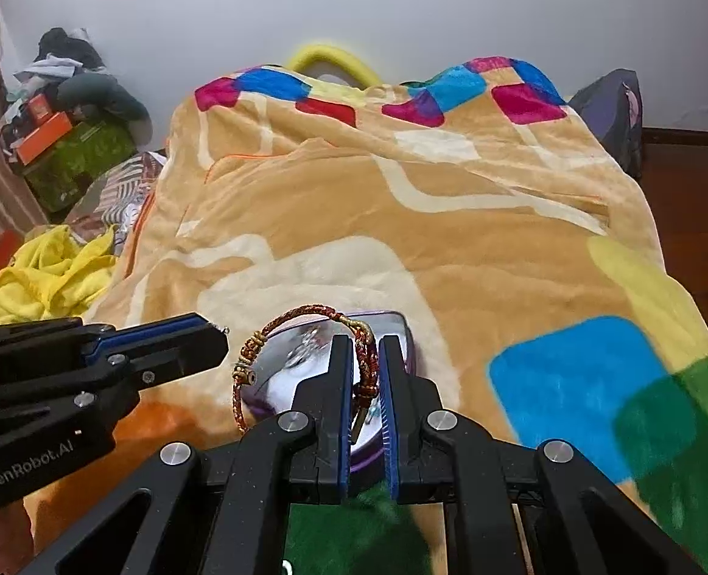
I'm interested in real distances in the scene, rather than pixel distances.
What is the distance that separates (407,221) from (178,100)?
1.641 metres

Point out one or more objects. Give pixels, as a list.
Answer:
- red braided bracelet [365,357]

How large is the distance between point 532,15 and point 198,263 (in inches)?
56.06

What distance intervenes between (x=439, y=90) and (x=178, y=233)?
532 mm

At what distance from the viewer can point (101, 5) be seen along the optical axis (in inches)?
41.35

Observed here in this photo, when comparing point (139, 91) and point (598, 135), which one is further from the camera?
point (139, 91)

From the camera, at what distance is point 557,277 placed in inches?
8.97

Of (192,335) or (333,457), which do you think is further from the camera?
(192,335)

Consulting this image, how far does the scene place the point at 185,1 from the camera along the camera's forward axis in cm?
108.3

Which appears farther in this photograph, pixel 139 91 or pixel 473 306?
pixel 139 91

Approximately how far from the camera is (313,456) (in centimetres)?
7.5

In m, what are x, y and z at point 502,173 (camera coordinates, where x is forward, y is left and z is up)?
(0.463, -0.201, 0.151)

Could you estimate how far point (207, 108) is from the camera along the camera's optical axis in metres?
0.586

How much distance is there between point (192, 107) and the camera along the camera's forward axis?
605mm

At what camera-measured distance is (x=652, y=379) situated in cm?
16.1

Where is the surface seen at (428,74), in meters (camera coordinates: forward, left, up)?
(1.265, -0.288, 0.816)

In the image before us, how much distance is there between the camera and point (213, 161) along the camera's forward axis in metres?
0.567

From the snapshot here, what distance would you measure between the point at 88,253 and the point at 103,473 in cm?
54.8
